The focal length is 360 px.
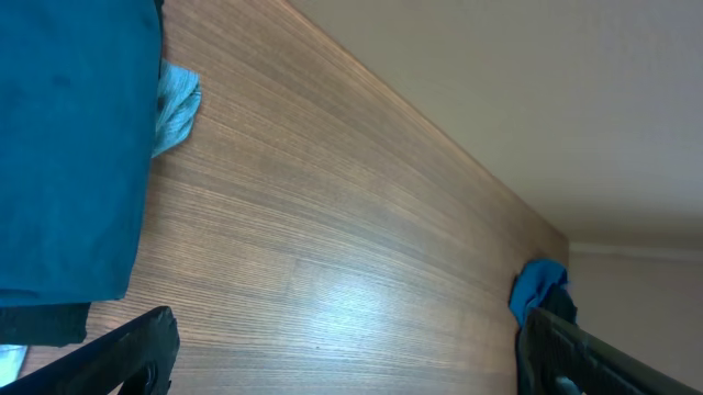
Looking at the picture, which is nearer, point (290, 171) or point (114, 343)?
point (114, 343)

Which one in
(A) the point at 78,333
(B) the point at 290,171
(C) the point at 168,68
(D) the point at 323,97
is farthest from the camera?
(D) the point at 323,97

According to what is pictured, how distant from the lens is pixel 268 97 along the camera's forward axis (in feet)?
1.283

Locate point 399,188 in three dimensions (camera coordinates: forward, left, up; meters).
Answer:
(0.532, -0.070, 0.016)

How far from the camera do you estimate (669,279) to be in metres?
0.914

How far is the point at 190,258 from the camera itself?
12.73 inches

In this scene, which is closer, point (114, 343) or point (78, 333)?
point (114, 343)

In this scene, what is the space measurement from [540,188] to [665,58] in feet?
1.349

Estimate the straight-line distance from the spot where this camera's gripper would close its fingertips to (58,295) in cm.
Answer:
16.7

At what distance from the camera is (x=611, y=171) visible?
23.91 inches

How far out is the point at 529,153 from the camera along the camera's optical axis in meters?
0.614

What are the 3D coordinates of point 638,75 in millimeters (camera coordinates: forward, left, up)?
(389, -316, 136)

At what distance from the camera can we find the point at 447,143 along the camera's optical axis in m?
0.630

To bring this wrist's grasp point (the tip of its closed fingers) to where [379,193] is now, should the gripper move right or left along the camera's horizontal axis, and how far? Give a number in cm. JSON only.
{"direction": "right", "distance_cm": 3.9}

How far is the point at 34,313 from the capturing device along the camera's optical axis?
20.1 cm

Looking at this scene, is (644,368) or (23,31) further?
(23,31)

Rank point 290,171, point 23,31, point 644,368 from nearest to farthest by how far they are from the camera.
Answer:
point 644,368
point 23,31
point 290,171

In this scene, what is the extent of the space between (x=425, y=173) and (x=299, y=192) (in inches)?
9.85

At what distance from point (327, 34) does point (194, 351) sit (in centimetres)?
38.9

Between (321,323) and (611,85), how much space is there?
0.440 meters

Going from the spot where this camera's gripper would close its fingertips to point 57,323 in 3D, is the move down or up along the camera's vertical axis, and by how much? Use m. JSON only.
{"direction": "down", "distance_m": 0.041}

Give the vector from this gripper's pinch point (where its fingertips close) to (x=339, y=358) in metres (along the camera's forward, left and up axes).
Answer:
(0.338, 0.014, -0.161)

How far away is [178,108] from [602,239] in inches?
43.19

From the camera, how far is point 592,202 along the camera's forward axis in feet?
2.478

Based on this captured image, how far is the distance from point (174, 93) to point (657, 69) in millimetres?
480

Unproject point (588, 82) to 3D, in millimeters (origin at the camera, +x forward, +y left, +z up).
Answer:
(418, -280, 137)

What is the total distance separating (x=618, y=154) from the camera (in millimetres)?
549
